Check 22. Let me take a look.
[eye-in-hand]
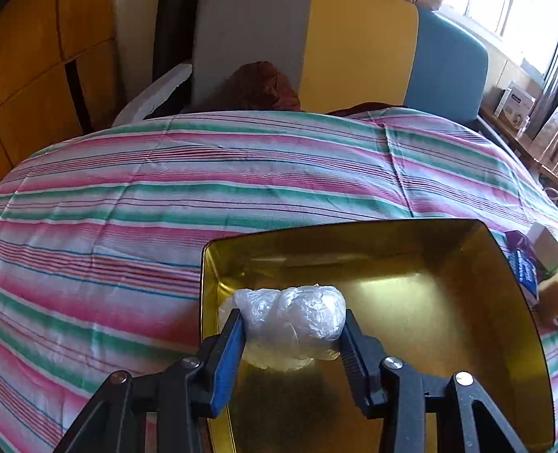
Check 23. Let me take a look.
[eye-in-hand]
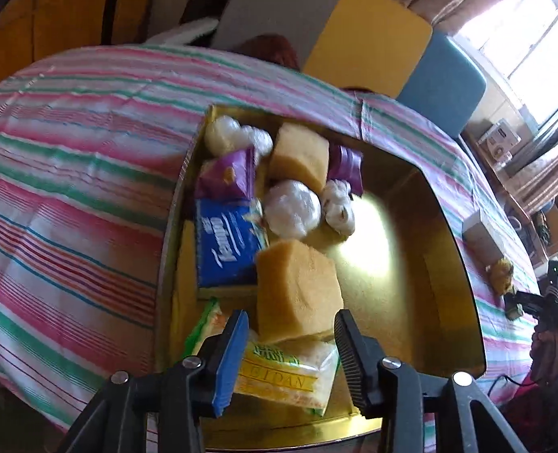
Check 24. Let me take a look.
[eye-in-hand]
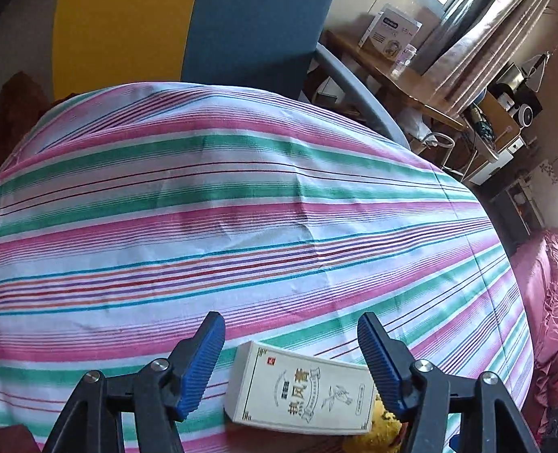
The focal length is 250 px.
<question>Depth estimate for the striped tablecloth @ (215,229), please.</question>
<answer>~8.1 inches</answer>
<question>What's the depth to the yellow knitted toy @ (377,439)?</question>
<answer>~4.7 inches</answer>
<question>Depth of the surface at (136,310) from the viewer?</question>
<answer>~6.1 inches</answer>
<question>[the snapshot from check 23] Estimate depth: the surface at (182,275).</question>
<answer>~6.7 inches</answer>
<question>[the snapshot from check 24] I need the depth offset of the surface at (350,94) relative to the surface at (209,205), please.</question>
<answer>~12.6 inches</answer>
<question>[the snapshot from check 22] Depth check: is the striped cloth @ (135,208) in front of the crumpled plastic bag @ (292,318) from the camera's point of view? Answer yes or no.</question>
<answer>no</answer>
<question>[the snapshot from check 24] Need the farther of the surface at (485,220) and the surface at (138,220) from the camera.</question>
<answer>the surface at (485,220)</answer>
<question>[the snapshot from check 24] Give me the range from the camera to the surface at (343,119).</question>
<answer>~12.3 inches</answer>
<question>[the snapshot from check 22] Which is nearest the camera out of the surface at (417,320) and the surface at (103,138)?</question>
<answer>the surface at (417,320)</answer>
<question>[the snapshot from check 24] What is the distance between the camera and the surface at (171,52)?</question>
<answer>~18.7 inches</answer>
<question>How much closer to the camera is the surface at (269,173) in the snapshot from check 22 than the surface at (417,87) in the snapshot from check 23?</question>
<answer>19.3 inches</answer>
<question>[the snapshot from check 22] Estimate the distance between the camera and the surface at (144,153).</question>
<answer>~12.4 inches</answer>
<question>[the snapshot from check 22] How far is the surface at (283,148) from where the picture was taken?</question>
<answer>~12.7 inches</answer>
